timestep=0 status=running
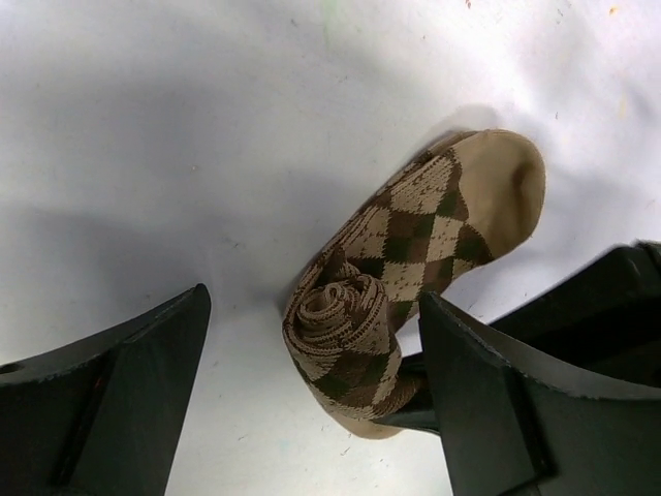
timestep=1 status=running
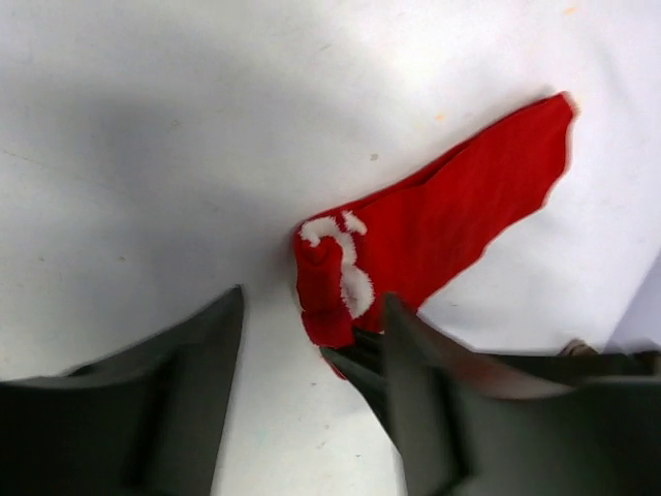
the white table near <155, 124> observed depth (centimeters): 12.6
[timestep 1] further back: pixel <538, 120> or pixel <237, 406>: pixel <538, 120>
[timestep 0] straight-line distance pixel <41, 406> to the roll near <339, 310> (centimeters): 10.3
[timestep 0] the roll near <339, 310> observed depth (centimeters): 15.4
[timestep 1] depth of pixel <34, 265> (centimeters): 12.1
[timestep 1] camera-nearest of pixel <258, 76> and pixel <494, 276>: pixel <258, 76>
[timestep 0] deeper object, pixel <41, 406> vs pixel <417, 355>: pixel <417, 355>
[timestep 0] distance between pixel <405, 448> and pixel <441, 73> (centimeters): 26.2
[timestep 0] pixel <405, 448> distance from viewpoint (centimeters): 30.4
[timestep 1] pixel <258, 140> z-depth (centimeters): 14.8
